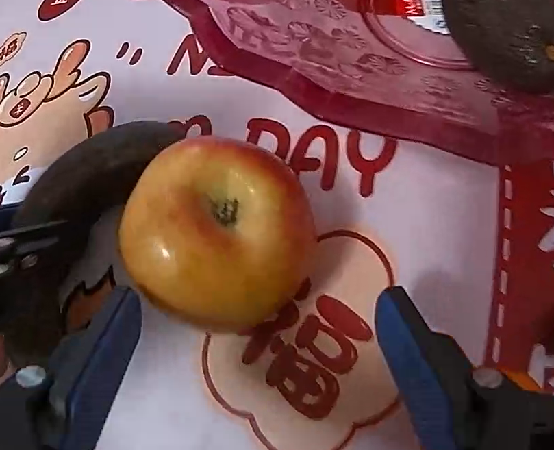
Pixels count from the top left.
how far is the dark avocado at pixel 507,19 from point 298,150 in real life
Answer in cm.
10.6 cm

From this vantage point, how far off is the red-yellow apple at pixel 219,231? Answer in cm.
12.0 cm

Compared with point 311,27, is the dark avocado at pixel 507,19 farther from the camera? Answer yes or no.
No

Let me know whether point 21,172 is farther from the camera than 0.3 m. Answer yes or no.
No

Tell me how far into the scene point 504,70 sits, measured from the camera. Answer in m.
0.134 m

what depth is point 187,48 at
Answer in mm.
222 mm

